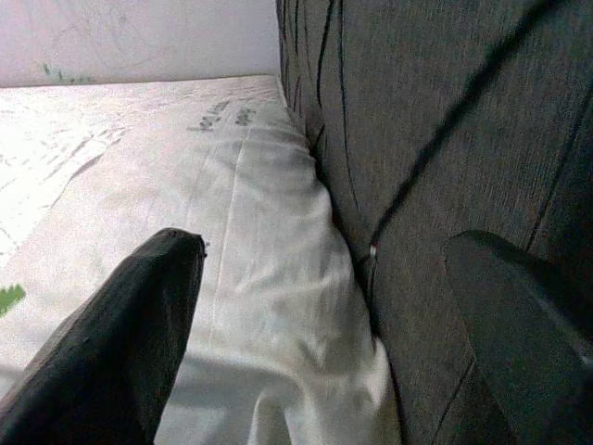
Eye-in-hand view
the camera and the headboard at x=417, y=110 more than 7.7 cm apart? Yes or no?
Yes
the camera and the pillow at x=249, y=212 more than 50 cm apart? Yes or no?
No
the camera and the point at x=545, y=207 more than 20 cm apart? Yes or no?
No
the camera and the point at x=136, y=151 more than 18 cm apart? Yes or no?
Yes
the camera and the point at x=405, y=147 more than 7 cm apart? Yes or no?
Yes
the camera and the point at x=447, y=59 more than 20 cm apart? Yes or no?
No
